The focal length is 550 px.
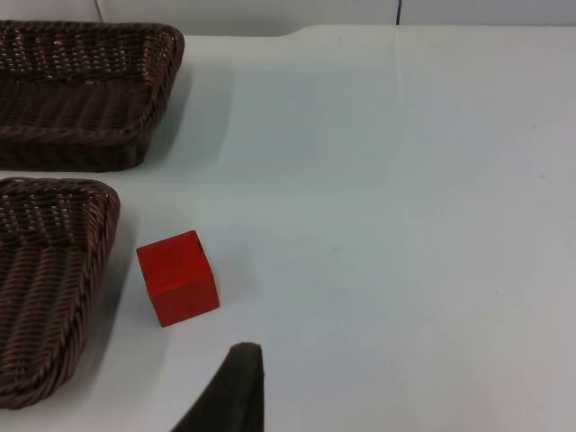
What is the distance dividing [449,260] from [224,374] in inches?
15.80

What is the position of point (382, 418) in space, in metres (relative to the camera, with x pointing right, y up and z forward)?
(0.067, -0.131, 0.386)

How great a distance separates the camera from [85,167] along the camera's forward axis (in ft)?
1.804

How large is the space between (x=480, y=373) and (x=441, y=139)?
26.0cm

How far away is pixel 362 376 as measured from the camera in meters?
0.406

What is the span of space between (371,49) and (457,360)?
0.421 meters

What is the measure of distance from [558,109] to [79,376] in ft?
1.767

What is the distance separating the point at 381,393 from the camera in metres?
0.397

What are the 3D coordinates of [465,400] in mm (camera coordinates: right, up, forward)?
(127, -119, 392)

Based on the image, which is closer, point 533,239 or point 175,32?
point 533,239

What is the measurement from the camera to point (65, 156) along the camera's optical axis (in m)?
0.530

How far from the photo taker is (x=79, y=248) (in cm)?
48.2

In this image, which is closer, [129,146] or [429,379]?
[429,379]

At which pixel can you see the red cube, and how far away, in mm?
(177,277), 411 mm

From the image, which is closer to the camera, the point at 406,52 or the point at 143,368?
the point at 143,368

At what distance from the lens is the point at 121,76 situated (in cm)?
62.9

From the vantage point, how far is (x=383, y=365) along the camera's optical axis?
0.411 metres

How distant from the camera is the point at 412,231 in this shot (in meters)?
0.493
